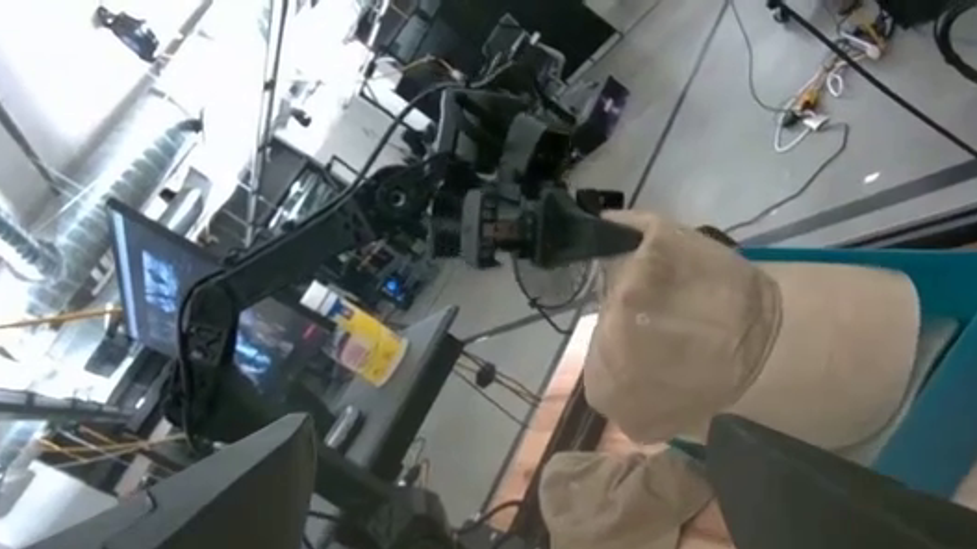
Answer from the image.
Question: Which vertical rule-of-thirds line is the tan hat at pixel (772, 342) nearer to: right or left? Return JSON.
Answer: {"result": "right"}

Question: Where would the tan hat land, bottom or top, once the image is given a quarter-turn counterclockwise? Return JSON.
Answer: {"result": "top"}

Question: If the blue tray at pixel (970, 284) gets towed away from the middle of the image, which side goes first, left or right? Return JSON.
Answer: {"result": "right"}

